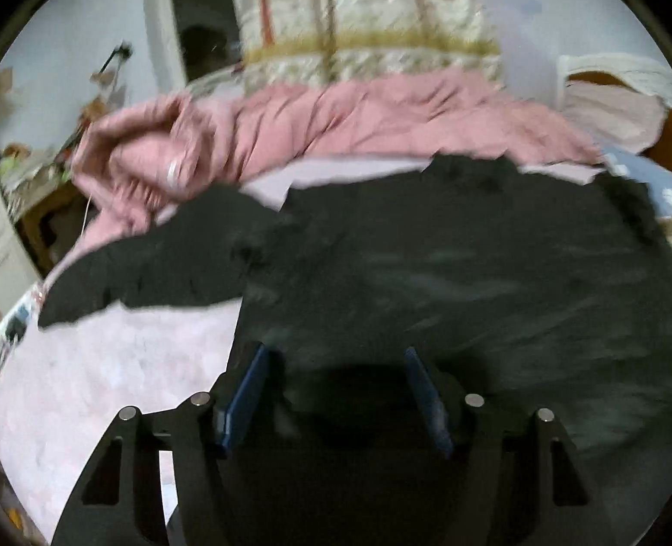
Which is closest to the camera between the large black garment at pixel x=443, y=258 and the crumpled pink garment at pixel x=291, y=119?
the large black garment
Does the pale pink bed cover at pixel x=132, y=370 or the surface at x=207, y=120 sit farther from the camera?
the surface at x=207, y=120
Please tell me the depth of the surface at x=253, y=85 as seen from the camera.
roughly 35 inches
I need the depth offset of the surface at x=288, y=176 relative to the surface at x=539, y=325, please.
roughly 14 inches
